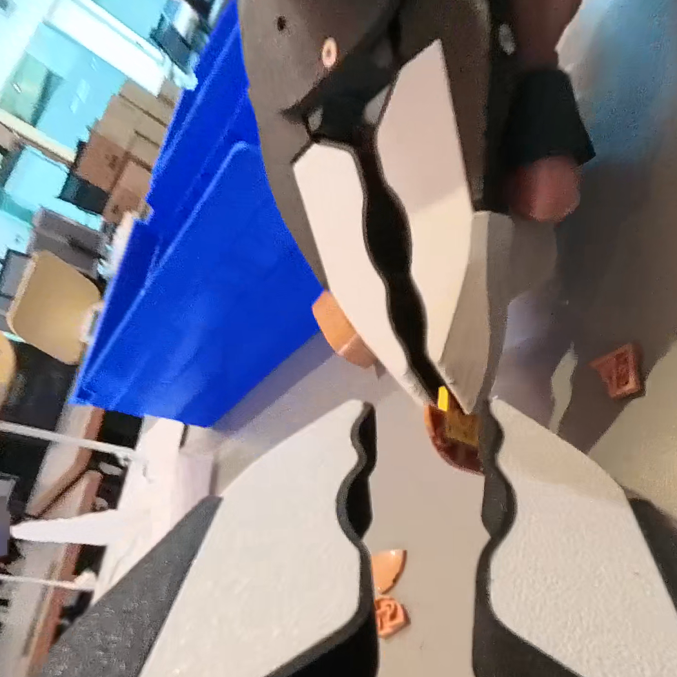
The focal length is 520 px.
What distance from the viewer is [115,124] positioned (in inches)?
108.67

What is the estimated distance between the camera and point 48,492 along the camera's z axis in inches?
75.83

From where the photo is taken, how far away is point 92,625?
7.0 cm

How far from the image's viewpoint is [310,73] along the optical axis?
170mm

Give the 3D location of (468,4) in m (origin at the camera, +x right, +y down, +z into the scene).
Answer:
(0.032, -0.072, 0.133)

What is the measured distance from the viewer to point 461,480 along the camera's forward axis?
196 millimetres

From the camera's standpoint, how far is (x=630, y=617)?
5.9cm

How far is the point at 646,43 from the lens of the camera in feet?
0.726

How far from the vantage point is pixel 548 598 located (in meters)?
0.064

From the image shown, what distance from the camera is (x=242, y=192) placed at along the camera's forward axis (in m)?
0.281
